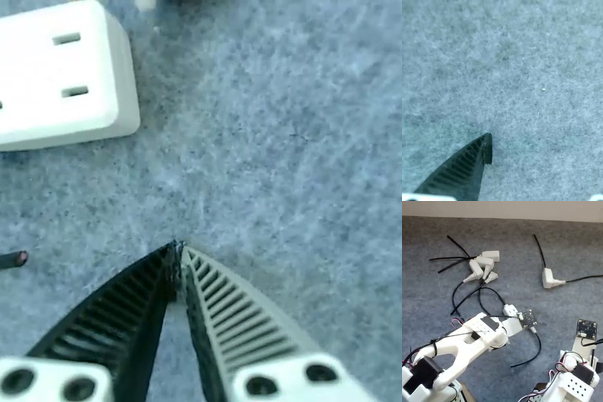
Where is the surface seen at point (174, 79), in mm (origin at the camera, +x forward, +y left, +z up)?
(102, 7, 33)

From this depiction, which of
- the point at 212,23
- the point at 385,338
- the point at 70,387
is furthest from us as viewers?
the point at 385,338

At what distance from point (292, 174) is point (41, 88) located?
0.067 metres

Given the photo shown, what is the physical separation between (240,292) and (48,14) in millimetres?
81

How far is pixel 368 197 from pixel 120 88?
72 millimetres

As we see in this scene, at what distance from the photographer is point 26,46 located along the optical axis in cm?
8.3

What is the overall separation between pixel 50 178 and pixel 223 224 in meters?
0.054

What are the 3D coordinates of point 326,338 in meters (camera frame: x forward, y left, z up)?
(0.120, -0.040, -0.043)

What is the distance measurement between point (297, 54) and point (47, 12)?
2.37 inches

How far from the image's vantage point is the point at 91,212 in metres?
0.116

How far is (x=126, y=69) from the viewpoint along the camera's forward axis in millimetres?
93

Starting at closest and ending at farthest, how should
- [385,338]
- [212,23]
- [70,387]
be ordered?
1. [70,387]
2. [212,23]
3. [385,338]

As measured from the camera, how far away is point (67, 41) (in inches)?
3.29

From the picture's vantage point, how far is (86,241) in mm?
119

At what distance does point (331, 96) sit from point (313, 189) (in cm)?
2.5

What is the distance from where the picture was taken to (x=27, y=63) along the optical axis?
83 millimetres

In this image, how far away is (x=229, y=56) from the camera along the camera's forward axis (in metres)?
0.099

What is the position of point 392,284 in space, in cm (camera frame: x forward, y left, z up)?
(11.3, -5.6, -2.5)

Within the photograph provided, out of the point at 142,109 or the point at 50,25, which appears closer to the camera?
the point at 50,25

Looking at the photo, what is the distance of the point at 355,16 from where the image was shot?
0.094 metres

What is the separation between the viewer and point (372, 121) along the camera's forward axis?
0.100m

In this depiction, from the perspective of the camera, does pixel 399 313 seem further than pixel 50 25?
Yes
